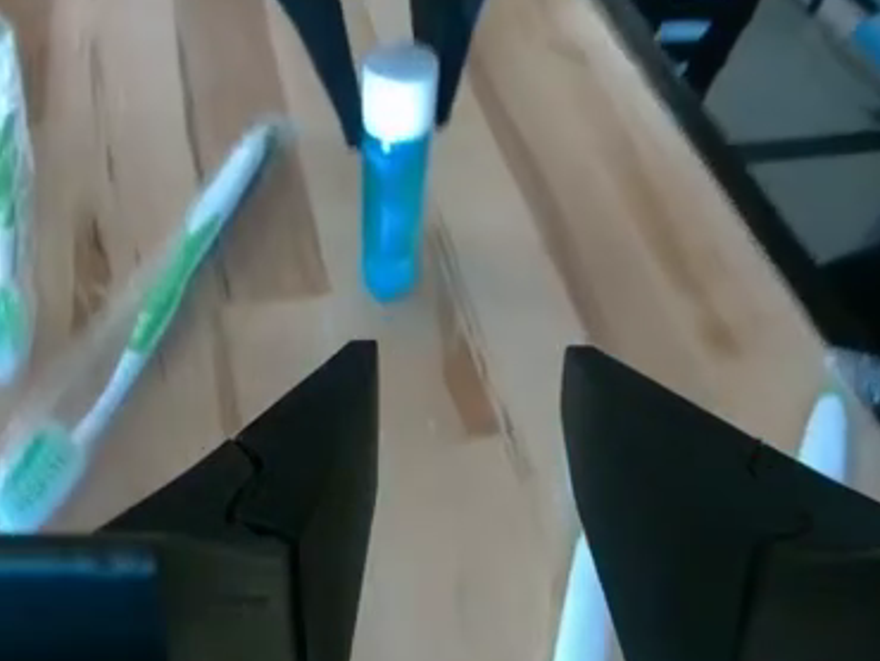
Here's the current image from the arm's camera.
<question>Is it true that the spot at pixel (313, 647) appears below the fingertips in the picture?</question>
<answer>Yes.</answer>
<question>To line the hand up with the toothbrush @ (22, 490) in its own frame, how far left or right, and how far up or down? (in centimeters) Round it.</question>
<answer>Aligning the claw with the toothbrush @ (22, 490) in the gripper's frame takes 11 centimeters left and 7 centimeters down.</answer>
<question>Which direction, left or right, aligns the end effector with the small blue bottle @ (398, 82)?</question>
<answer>Looks like left.</answer>
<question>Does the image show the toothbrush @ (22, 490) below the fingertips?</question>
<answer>Yes.</answer>
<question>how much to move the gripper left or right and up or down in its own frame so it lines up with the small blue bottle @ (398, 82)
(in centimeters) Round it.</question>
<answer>It's 1 centimeter left and 3 centimeters up in the gripper's frame.</answer>
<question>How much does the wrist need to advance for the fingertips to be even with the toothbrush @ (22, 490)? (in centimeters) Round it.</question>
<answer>Approx. 7 centimeters.</answer>
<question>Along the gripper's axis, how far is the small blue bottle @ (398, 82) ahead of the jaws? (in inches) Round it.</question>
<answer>Something like 5 inches.</answer>
